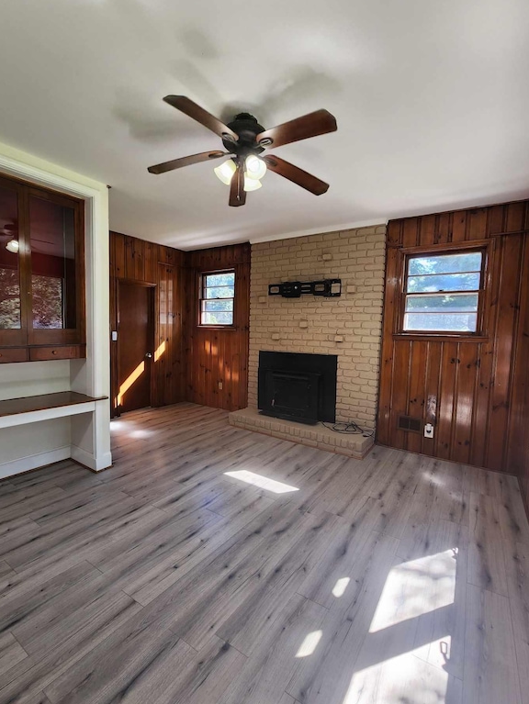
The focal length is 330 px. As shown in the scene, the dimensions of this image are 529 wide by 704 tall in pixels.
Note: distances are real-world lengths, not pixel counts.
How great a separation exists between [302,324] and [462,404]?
6.75 feet

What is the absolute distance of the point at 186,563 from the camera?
6.64 ft

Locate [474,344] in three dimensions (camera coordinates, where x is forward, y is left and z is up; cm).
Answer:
(349, -217, 8)

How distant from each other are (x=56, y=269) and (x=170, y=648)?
2.91 metres

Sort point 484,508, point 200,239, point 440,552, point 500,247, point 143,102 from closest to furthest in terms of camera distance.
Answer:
point 143,102 < point 440,552 < point 484,508 < point 500,247 < point 200,239

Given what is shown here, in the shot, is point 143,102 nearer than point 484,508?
Yes

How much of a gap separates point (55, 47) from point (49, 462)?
10.7 ft

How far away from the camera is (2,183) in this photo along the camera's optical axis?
2.55 meters

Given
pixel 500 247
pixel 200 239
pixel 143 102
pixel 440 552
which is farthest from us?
pixel 200 239

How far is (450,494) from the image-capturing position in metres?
2.95

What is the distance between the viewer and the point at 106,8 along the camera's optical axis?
4.31 feet

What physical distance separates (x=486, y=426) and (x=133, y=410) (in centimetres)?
474

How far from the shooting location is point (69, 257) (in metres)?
3.03

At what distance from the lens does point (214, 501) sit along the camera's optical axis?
2715 mm

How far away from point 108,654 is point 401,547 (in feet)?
5.82

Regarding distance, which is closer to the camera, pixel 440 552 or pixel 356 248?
pixel 440 552

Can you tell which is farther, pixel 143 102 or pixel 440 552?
pixel 440 552

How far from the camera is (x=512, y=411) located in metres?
3.34

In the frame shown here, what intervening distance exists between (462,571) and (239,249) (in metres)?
4.61

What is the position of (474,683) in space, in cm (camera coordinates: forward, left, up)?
(140, -87, -137)

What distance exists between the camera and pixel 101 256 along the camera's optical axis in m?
3.07

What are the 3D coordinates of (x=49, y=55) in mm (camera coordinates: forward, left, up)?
(1548, 1008, 1387)

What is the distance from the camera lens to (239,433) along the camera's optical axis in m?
4.40
